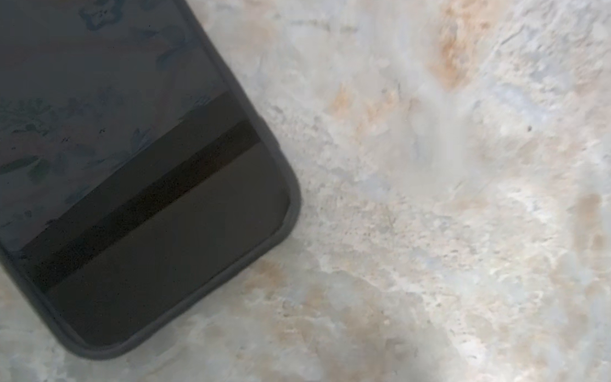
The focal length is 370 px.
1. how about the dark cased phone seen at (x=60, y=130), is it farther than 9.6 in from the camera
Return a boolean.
false
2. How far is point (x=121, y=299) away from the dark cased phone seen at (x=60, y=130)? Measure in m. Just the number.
0.044
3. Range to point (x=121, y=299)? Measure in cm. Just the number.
10.0
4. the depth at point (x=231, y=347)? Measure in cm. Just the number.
10.5
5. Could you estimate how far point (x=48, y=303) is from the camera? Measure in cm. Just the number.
9.9
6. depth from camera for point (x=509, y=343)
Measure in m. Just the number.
0.103
